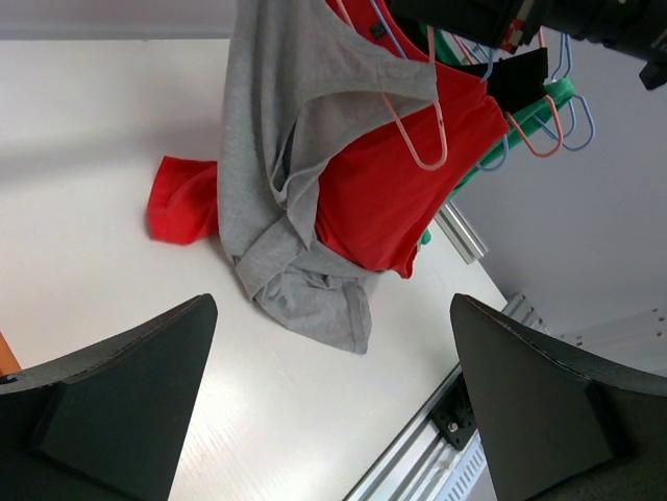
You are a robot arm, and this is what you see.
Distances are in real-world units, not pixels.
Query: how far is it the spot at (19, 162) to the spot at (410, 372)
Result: It comes to 57.2 centimeters.
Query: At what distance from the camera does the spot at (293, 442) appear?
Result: 48.1 centimeters from the camera.
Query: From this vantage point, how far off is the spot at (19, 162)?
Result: 45.5 centimeters or so.
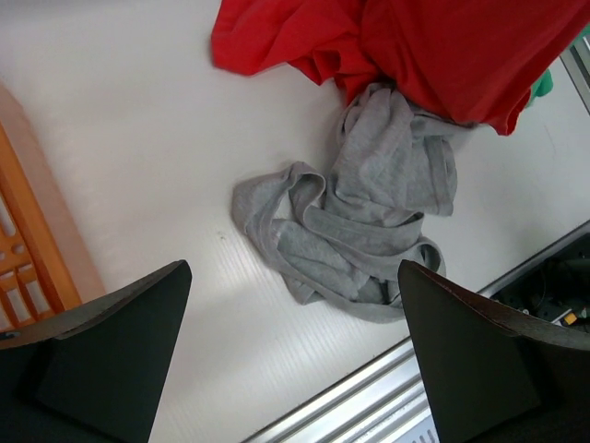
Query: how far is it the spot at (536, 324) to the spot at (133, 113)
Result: It comes to 41.0 centimeters.
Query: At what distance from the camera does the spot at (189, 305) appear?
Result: 37.5 centimeters from the camera.
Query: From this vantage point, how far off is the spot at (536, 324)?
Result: 8.3 centimeters or so.
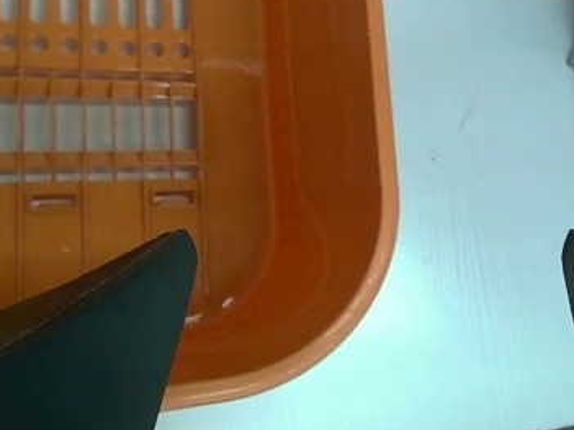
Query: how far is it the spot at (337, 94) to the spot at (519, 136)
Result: It comes to 23.0 centimeters.
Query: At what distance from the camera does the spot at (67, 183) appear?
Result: 37.8 centimeters from the camera.
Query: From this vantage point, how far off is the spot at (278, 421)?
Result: 40.9 centimeters or so.
